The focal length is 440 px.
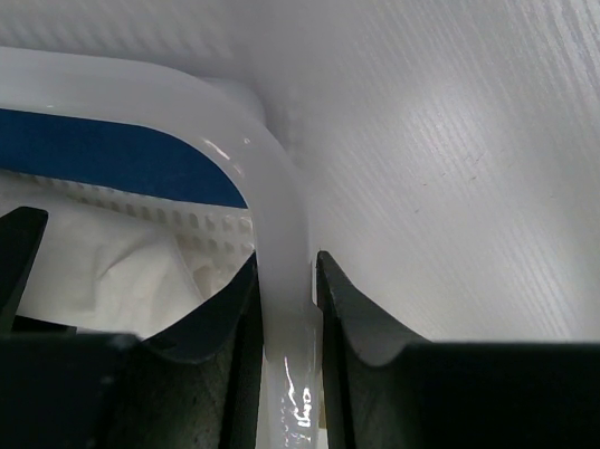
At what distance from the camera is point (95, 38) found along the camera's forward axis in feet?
0.632

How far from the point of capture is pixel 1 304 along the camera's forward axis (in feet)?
0.561

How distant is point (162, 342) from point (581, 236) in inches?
8.02

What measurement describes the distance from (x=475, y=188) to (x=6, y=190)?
0.788 ft

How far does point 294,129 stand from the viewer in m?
0.200

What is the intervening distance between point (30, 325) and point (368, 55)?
216 millimetres

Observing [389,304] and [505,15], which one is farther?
[389,304]

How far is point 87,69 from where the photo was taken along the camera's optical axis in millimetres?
127

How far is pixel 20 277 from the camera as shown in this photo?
7.06 inches

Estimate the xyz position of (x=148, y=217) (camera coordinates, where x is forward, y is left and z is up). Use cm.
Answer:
(23.5, 8.2, 0.4)

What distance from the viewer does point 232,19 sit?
0.177m

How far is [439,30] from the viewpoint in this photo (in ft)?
0.541

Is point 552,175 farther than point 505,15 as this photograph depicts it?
Yes

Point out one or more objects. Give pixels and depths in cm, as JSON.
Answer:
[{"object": "white tray", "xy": [275, 199], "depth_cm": 13.3}]

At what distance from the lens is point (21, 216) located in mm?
192

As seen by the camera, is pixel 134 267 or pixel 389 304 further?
pixel 389 304

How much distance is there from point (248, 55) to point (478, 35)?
0.093 meters

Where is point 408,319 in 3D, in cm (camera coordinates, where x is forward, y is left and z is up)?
(25.9, -6.4, -5.6)
